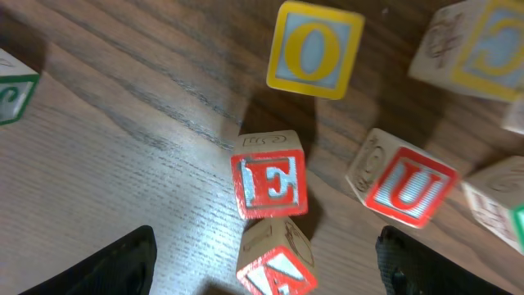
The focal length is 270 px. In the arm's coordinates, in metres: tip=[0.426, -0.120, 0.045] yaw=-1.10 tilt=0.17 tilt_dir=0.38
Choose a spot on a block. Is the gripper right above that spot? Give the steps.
Block: at (317, 29)
Where the gripper would land: (261, 211)
Offset right in the image ≈ 0.019 m
Offset up in the image ≈ 0.072 m
Image right, in the arm's axes = (cos(yaw), sin(yaw)) = (cos(-1.10), sin(-1.10)) = (0.454, -0.891)
Image up, in the arm's axes = (-sin(yaw), cos(yaw)) = (0.891, 0.454)
Move = offset right · image right + offset up · image up = 0.019 · (0.454, -0.891) + 0.072 · (0.891, 0.454) = (0.073, 0.016) m
Target = tip + move = (0.426, -0.120) + (0.073, 0.016) = (0.499, -0.104) m
Distance to move = √(0.073² + 0.016²) = 0.075 m
Lined up (within 0.02 m)? 0.075 ≥ 0.02, so no
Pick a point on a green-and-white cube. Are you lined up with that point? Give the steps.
Green-and-white cube: at (19, 77)
Where the gripper would land: (261, 211)
Offset right in the image ≈ -0.109 m
Offset up in the image ≈ 0.055 m
Image right, in the arm's axes = (cos(yaw), sin(yaw)) = (cos(-1.10), sin(-1.10)) = (0.454, -0.891)
Image up, in the arm's axes = (-sin(yaw), cos(yaw)) = (0.891, 0.454)
Move = offset right · image right + offset up · image up = -0.109 · (0.454, -0.891) + 0.055 · (0.891, 0.454) = (0.000, 0.122) m
Target = tip + move = (0.426, -0.120) + (0.000, 0.122) = (0.426, 0.002) m
Distance to move = √(0.000² + 0.122²) = 0.122 m
Lined up (within 0.02 m)? 0.122 ≥ 0.02, so no
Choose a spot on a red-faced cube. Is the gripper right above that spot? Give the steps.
Red-faced cube: at (268, 163)
Where the gripper would land: (261, 211)
Offset right in the image ≈ 0.002 m
Offset up in the image ≈ 0.022 m
Image right, in the arm's axes = (cos(yaw), sin(yaw)) = (cos(-1.10), sin(-1.10)) = (0.454, -0.891)
Image up, in the arm's axes = (-sin(yaw), cos(yaw)) = (0.891, 0.454)
Move = offset right · image right + offset up · image up = 0.002 · (0.454, -0.891) + 0.022 · (0.891, 0.454) = (0.021, 0.008) m
Target = tip + move = (0.426, -0.120) + (0.021, 0.008) = (0.447, -0.112) m
Distance to move = √(0.021² + 0.008²) = 0.022 m
Lined up (within 0.02 m)? 0.022 ≥ 0.02, so no
